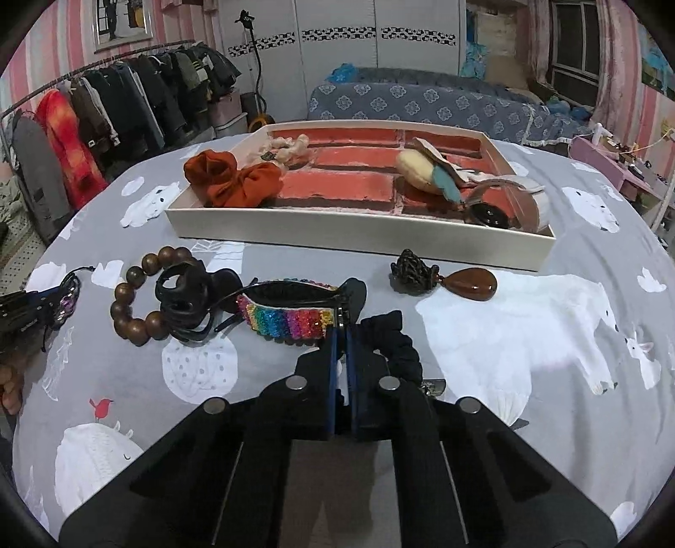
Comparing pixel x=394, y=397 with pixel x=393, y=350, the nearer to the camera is pixel x=394, y=397.
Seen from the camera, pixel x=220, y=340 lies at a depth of 5.7 inches.
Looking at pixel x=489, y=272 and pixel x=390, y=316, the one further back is pixel x=489, y=272.
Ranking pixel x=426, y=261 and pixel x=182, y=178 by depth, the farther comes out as pixel x=182, y=178.
